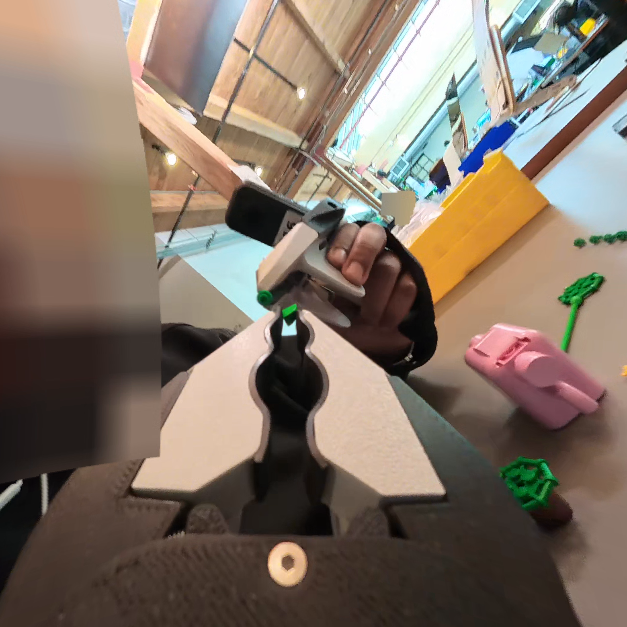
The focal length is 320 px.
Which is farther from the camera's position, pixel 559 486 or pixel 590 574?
pixel 559 486

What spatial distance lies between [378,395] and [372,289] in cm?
16.8

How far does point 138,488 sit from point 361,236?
20.4 cm

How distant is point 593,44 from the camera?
339.6 cm

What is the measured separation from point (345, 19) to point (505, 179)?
5757mm

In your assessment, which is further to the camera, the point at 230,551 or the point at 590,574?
the point at 590,574

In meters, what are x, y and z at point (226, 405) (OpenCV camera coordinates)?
(-0.023, 0.024, 0.080)

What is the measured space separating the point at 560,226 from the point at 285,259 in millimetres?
371

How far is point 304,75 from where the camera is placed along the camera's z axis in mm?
4889

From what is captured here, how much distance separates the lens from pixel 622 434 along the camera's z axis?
0.497ft

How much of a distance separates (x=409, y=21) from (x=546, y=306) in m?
6.79

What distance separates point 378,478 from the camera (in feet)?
0.21

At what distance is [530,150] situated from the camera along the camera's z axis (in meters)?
0.82

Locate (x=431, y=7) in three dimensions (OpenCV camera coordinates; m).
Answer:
(1.729, -4.561, 5.492)

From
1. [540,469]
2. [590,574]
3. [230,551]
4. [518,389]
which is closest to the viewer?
[230,551]

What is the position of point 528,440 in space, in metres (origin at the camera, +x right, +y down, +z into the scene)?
(0.121, 0.074, 0.189)

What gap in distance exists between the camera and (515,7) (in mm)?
4907

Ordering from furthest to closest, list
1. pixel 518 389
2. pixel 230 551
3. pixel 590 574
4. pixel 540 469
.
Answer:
pixel 518 389, pixel 540 469, pixel 590 574, pixel 230 551

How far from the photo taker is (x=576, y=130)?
0.68 meters

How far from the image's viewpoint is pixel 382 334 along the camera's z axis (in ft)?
0.90

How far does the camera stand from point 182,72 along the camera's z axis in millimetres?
2287

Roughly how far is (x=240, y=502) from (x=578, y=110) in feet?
2.99

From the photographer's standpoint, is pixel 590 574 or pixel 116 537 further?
pixel 590 574
